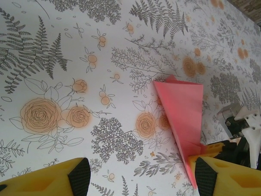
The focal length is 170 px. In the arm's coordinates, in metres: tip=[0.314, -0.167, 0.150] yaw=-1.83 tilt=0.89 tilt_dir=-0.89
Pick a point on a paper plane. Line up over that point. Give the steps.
Paper plane: at (182, 108)
Spot straight below the gripper: (75, 153)
Error right in the image ≈ 0.161 m
Error up in the image ≈ 0.067 m
Image right, in the arm's axes = (cos(yaw), sin(yaw)) = (cos(-1.83), sin(-1.83)) = (-0.256, -0.967)
Image up, in the arm's axes = (-sin(yaw), cos(yaw)) = (0.967, -0.256)
Move = error right × image right + error up × image up = 0.161 × (-0.256, -0.967) + 0.067 × (0.967, -0.256) = (0.024, -0.173) m
Target = tip + move = (0.314, -0.167) + (0.024, -0.173) = (0.338, -0.340) m
Length of the move = √(0.024² + (-0.173)²) = 0.175 m
Lined up already (within 0.02 m)? 0.175 ≥ 0.02, so no
